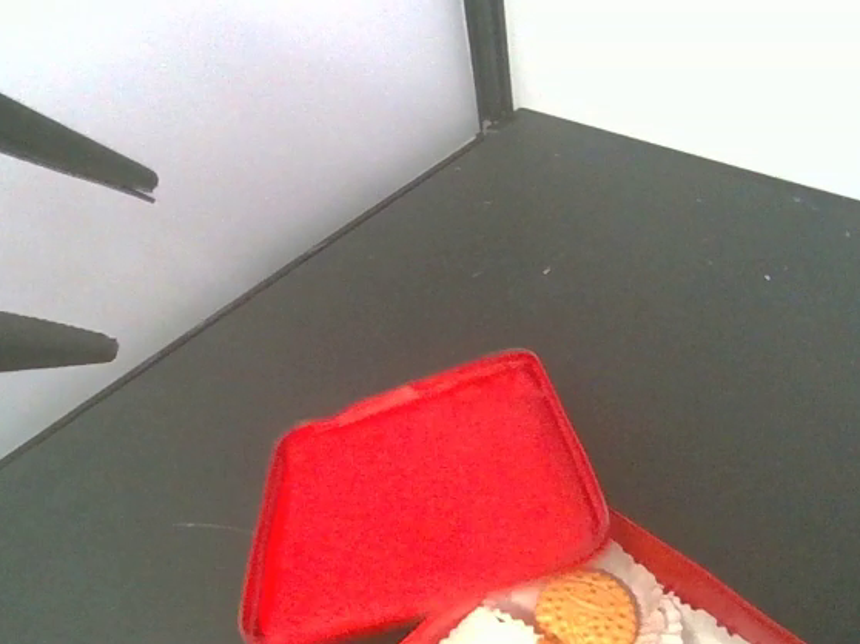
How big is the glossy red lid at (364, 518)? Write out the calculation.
True size: about 19.3 cm
Opposite edges: (249, 559), (578, 444)
Apparent size = sqrt((578 - 249)^2 + (559 - 444)^2) = 349 px
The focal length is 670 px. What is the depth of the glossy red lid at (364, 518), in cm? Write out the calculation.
Depth = focal length * true size / apparent size = 670 * 19.3 / 349 = 37.1 cm
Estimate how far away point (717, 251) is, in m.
0.496
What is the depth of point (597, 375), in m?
0.444
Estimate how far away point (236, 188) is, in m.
0.622
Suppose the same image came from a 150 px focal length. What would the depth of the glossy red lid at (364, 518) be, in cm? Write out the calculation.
Depth = focal length * true size / apparent size = 150 * 19.3 / 349 = 8.3 cm
